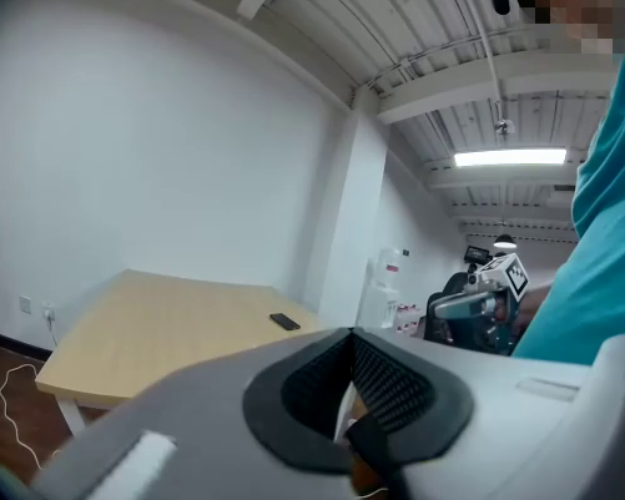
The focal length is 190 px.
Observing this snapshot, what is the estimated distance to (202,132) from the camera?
3.418 feet

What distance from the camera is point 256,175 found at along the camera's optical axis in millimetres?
1303

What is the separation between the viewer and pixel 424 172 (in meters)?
2.706

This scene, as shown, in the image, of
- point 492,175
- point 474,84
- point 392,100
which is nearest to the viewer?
point 474,84

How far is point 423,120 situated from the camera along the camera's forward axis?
1.764 meters

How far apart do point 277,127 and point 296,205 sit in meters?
0.638

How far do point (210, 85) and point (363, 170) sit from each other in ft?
4.637

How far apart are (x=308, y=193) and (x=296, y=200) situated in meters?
0.137

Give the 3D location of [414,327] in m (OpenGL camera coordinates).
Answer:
(1.723, -1.375, -2.843)

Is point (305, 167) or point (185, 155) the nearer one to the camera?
point (185, 155)

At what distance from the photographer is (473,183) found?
221.5 cm

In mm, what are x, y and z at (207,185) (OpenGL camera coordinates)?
(-688, 407, -1132)

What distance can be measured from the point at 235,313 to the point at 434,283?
4.241 meters

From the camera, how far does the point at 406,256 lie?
9.050 feet

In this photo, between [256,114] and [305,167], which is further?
[305,167]

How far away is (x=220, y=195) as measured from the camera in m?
1.188

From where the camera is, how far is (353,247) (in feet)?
5.410

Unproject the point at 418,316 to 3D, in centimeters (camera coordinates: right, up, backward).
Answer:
(180.2, -118.5, -286.7)

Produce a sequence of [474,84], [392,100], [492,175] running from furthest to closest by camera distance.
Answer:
[492,175] > [392,100] > [474,84]

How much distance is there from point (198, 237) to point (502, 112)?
8.266 ft

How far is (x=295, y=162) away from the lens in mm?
1460

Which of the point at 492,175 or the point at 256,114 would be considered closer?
the point at 256,114

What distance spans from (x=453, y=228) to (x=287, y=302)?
503.1cm
